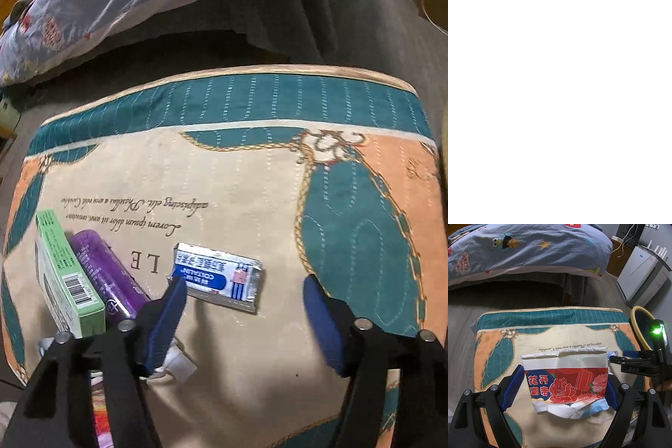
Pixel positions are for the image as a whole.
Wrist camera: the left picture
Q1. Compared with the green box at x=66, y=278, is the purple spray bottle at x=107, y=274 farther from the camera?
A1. Yes

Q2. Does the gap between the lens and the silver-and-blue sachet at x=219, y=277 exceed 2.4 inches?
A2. Yes

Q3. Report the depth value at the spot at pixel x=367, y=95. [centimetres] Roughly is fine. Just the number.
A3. 13

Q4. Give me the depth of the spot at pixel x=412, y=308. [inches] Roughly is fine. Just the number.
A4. 4

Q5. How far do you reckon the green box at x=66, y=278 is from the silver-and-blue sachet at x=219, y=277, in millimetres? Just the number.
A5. 92

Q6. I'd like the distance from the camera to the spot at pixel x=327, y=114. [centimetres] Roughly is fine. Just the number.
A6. 14

